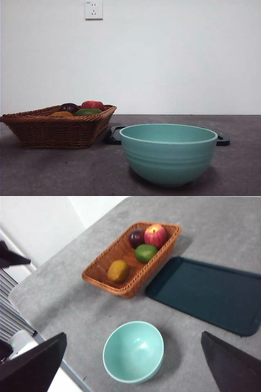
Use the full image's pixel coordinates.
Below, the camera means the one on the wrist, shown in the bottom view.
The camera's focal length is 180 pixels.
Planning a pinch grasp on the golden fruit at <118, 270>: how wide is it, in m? roughly 0.056 metres
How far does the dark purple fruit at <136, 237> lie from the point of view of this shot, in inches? Close to 22.8 inches.
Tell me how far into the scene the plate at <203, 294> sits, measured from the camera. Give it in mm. 436 millimetres.
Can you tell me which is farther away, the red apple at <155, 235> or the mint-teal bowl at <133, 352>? The red apple is further away.
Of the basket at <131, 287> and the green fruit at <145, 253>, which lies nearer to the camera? The basket, I think.
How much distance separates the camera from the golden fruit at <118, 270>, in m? Depth: 0.513 metres.
